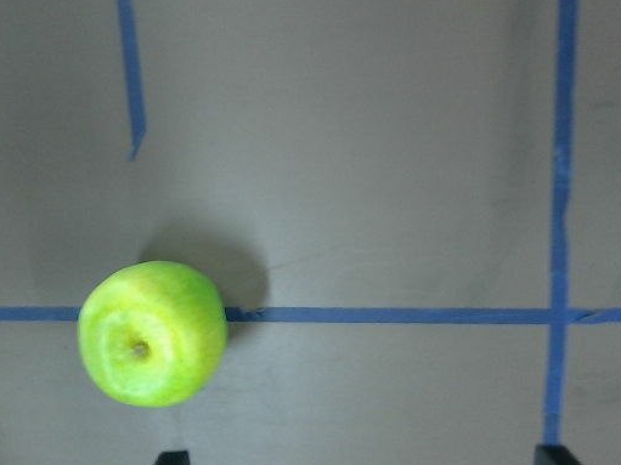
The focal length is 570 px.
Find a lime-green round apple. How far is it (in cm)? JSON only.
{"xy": [151, 325], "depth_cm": 29.9}
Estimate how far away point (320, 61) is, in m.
0.315
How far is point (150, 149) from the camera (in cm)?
34.0
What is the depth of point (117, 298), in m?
0.302
